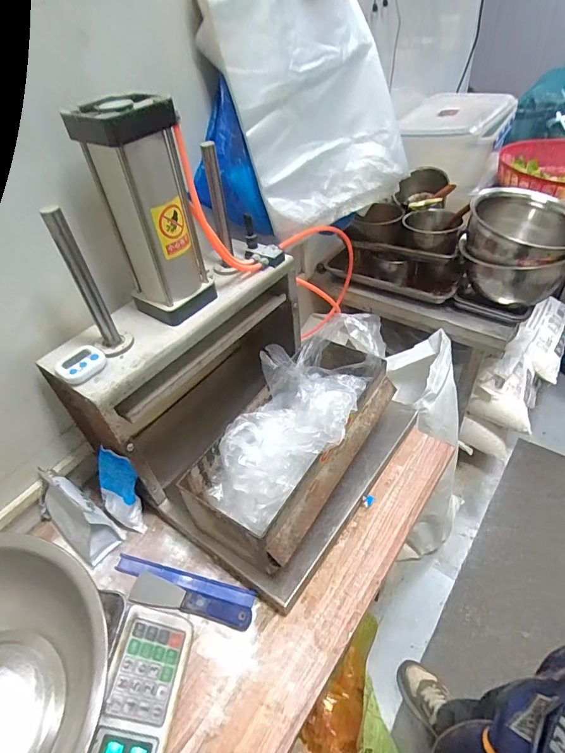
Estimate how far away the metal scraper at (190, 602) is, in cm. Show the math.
Edge pixels: (133, 584), (250, 623)
Real size ≈ 20.5 cm
Size in the image = √((250 - 133)² + (623 - 584)²) = 123 px
Focal length ≈ 430 px
Depth = focal length · real size / size in the image = 430 · 20.5 / 123 = 71.7 cm
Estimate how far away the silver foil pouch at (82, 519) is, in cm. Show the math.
Edge pixels: (39, 470), (116, 547)
Real size ≈ 20.4 cm
Size in the image = √((116 - 39)² + (547 - 470)²) = 109 px
Depth = focal length · real size / size in the image = 430 · 20.4 / 109 = 80.5 cm
